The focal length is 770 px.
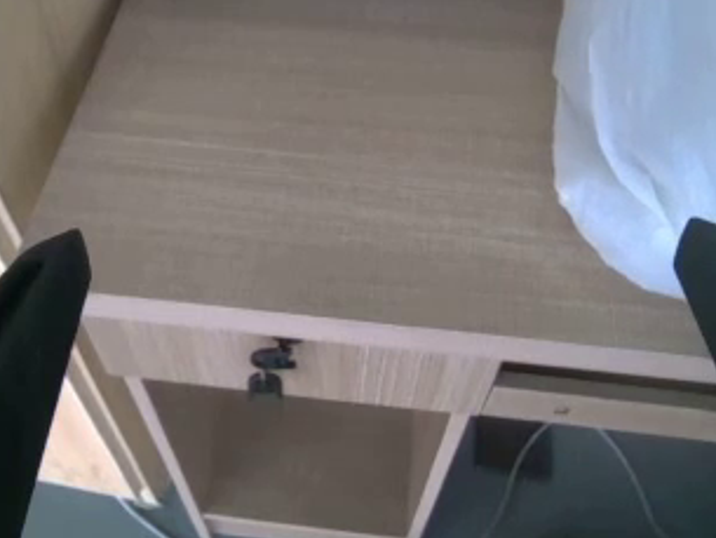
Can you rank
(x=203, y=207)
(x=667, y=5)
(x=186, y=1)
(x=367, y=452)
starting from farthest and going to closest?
(x=367, y=452), (x=186, y=1), (x=203, y=207), (x=667, y=5)

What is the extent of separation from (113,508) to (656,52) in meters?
0.94

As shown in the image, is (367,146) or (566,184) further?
(367,146)

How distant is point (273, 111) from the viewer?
54.1 cm

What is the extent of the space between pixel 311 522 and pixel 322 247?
588mm

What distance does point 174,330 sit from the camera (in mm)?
490

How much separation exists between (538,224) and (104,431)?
0.54m

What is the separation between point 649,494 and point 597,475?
2.92 inches

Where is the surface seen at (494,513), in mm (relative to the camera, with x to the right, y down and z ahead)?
(191, 346, 1095)

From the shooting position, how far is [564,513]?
1101 millimetres

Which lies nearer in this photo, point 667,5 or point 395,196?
point 667,5

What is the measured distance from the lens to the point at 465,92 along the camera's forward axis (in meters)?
0.56

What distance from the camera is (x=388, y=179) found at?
0.51 m

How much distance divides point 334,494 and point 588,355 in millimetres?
603

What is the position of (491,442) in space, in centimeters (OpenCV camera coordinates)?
(19.8, 25.9, 115.3)

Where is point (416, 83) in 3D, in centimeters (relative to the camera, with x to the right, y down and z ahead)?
(4.2, -13.5, 56.8)

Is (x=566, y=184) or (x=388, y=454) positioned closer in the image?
(x=566, y=184)

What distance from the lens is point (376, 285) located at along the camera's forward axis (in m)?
0.46

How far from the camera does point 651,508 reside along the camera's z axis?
1.11 metres

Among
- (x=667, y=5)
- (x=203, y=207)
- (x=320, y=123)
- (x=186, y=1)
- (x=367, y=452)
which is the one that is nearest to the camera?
(x=667, y=5)

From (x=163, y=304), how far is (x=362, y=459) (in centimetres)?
62.0

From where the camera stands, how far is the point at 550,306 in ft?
1.51

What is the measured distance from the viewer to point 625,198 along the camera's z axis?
1.472ft
